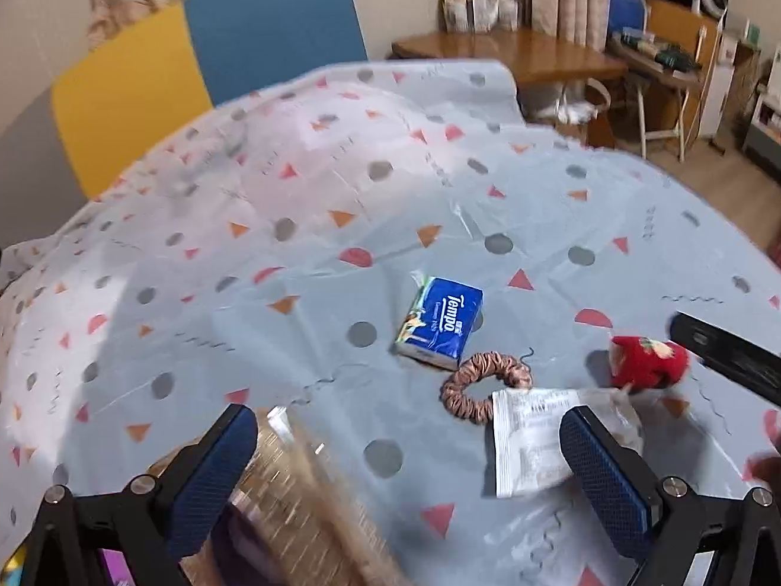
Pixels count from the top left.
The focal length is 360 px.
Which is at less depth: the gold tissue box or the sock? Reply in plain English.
Between the gold tissue box and the sock, the one more in the foreground is the gold tissue box.

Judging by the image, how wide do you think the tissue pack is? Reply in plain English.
Measured across, the tissue pack comes to 2.2 inches.

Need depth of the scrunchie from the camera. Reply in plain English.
From the lens, the scrunchie is about 11.6 inches away.

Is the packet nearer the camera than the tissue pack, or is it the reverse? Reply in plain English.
Depth-wise, of the packet and the tissue pack, the nearer is the packet.

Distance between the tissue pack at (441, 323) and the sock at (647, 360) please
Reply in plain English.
The distance of the tissue pack from the sock is about 7.0 inches.

